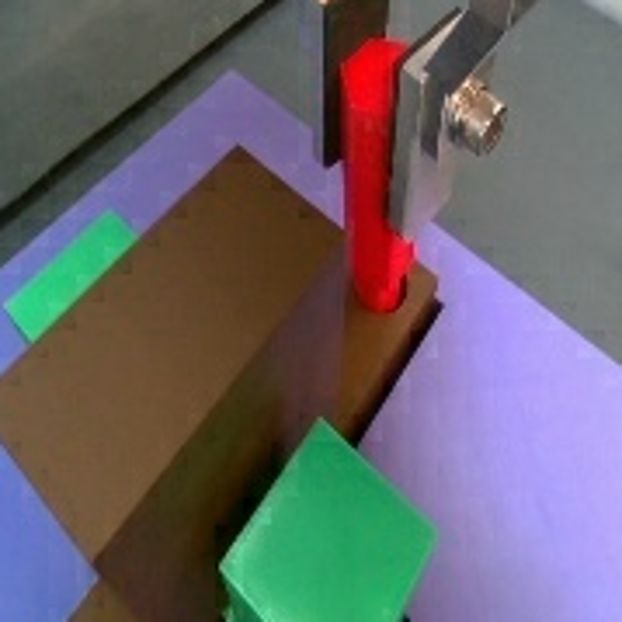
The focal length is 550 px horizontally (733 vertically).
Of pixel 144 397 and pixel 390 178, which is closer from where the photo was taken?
pixel 144 397

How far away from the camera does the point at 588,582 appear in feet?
0.496

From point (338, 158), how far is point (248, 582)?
89mm

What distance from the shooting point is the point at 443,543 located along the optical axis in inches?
6.16

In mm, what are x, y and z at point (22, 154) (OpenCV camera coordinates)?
(-147, -60, 282)

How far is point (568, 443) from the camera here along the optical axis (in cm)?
17.0

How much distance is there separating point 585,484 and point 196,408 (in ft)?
0.430

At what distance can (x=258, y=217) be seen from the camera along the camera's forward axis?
0.105 meters

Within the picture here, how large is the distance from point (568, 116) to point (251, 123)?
0.206 m

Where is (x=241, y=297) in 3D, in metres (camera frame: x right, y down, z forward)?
(-0.012, -0.002, 0.097)

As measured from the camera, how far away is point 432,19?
366 mm

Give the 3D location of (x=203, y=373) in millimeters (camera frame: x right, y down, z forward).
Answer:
(-17, 8, 90)

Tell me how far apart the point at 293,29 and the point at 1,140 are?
182 mm

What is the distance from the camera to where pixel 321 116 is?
14.1 centimetres

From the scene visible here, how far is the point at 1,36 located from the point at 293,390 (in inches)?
9.85

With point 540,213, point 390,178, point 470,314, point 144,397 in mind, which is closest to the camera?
point 144,397

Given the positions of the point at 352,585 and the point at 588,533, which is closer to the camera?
the point at 352,585

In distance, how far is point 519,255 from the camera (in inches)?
10.76

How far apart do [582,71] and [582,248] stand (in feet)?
0.400

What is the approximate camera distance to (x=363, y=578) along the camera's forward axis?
0.098 meters

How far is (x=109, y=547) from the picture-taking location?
79 millimetres

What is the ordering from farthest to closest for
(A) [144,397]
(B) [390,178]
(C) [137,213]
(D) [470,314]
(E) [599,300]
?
(E) [599,300], (C) [137,213], (D) [470,314], (B) [390,178], (A) [144,397]
